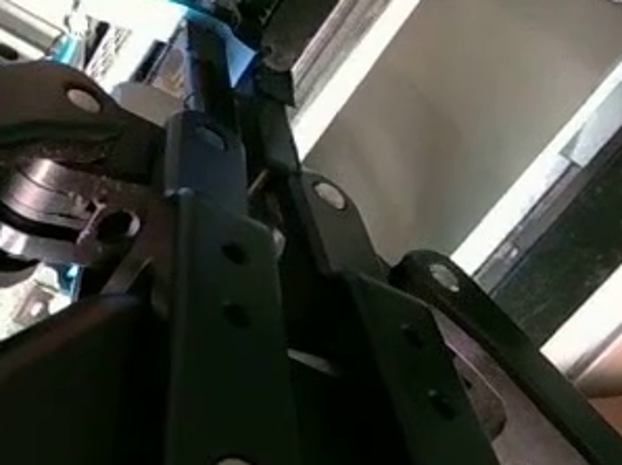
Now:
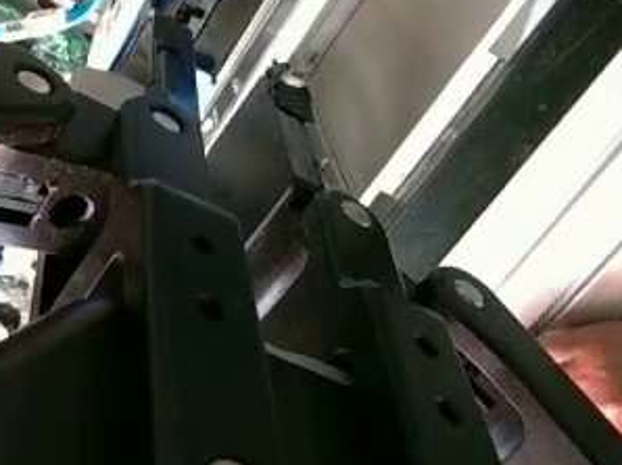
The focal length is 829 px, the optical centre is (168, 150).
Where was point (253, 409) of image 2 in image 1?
on the gripper
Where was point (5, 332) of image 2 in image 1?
out of view
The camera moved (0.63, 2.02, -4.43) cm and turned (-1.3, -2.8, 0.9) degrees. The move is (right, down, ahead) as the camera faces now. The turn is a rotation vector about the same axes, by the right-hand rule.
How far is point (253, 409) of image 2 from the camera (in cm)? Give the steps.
In image 1: it moves with the camera, so can't triangulate
Depth by eye ~ 7.3 cm
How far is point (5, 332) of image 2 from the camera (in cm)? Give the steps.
In image 1: out of view, so can't triangulate
Depth by eye ~ 42.2 cm
